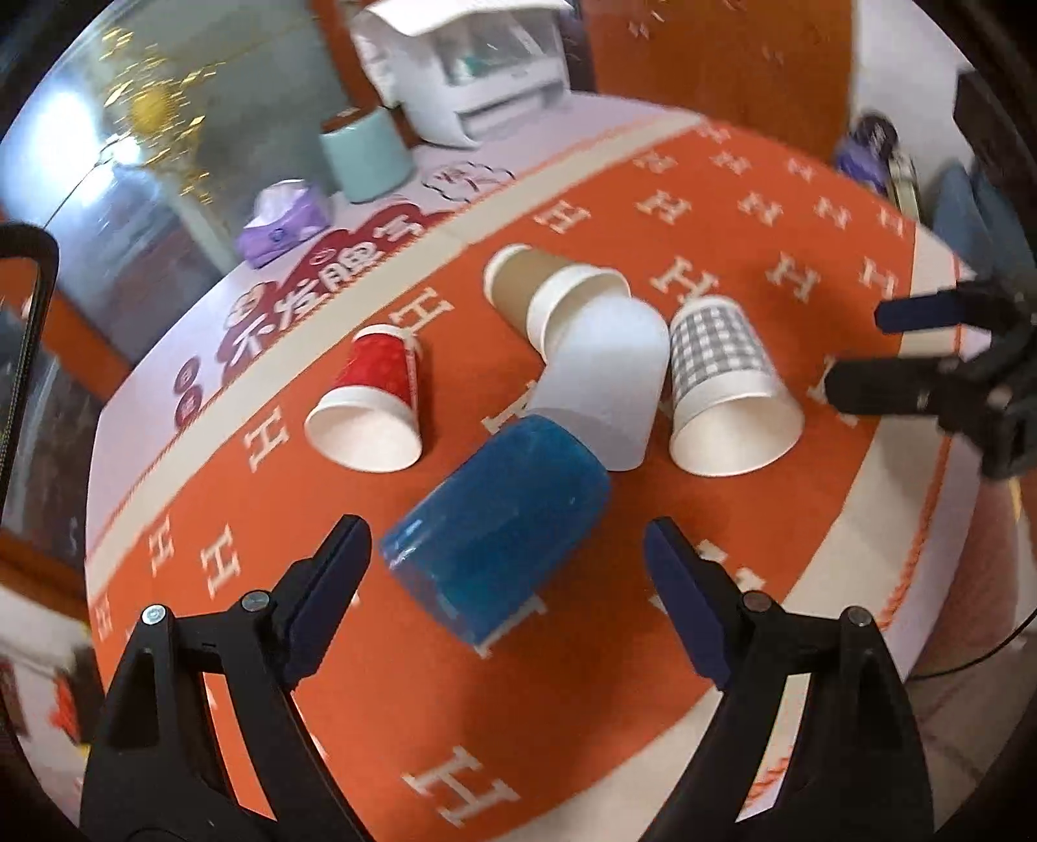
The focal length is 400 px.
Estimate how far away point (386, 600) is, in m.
0.207
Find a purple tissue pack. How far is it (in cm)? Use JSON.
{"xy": [282, 221], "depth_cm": 44.3}
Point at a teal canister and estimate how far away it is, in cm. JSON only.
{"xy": [367, 156], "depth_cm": 43.8}
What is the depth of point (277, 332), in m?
0.374
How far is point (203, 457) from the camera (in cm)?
30.2
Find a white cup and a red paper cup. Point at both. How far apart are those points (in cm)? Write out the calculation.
White cup: pixel (606, 383), depth ≈ 19.2 cm
Red paper cup: pixel (376, 402), depth ≈ 21.0 cm
Gap in the image plane ≈ 12.1 cm
Depth gap = 21.0 − 19.2 = 1.8 cm
Distance = √(gap in the image plane² + depth gap²) = √(12.1² + 1.8²) = 12.2 cm
